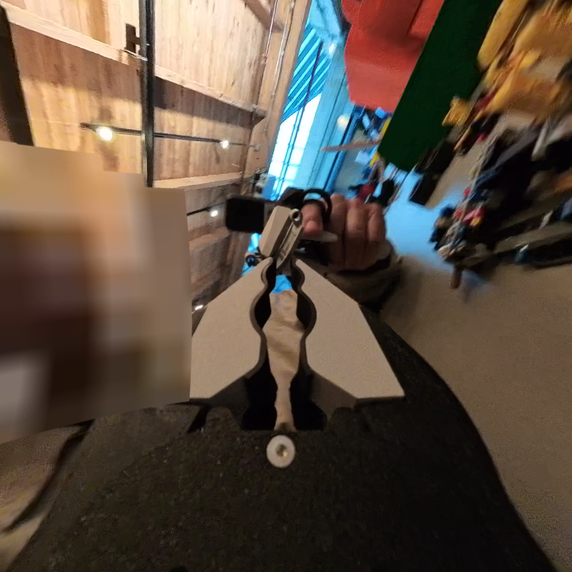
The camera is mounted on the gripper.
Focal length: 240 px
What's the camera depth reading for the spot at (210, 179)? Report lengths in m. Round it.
4.2 m
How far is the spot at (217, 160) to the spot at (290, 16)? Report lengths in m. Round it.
2.5 m
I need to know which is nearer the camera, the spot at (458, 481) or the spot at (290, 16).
the spot at (458, 481)
